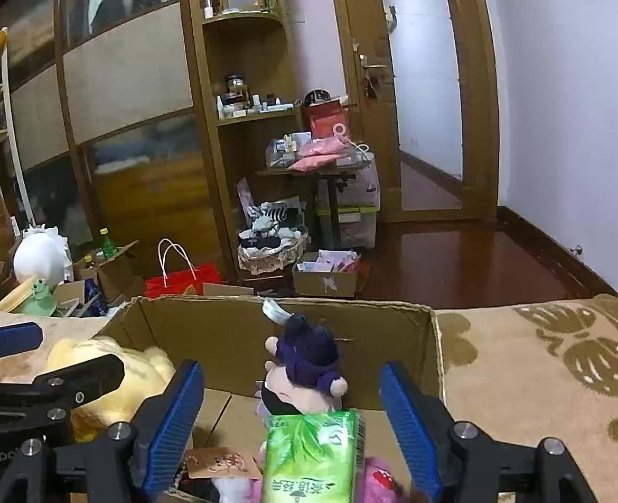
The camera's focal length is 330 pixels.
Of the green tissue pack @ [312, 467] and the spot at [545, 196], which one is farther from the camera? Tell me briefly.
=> The spot at [545, 196], I'd say.
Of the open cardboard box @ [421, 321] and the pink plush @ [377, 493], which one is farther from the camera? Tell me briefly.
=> The open cardboard box, I'd say.
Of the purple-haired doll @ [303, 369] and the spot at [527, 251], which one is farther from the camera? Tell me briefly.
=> The spot at [527, 251], I'd say.
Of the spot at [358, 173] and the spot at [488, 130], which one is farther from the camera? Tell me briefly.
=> The spot at [488, 130], I'd say.
